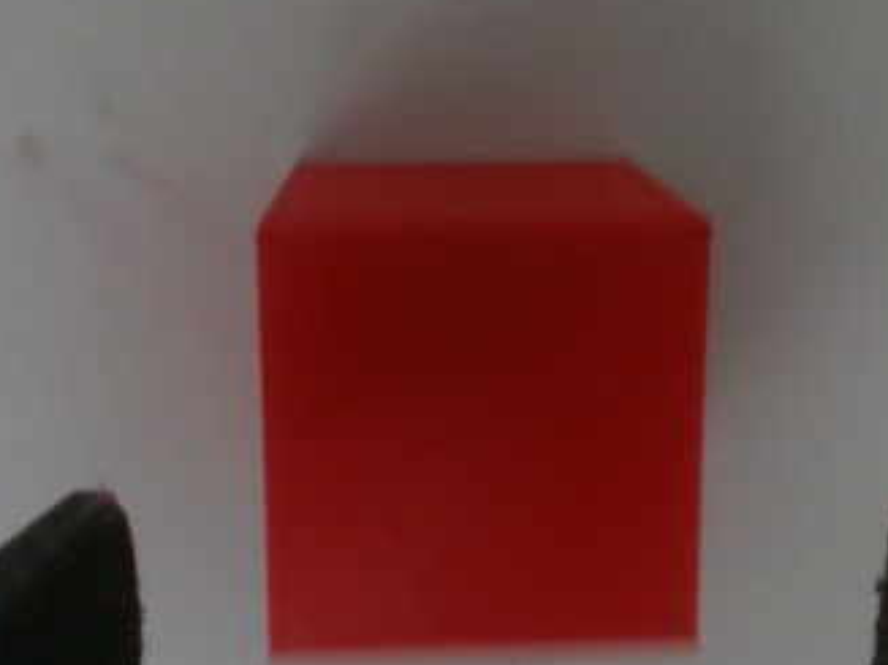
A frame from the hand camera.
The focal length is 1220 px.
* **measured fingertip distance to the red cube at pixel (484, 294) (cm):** 3
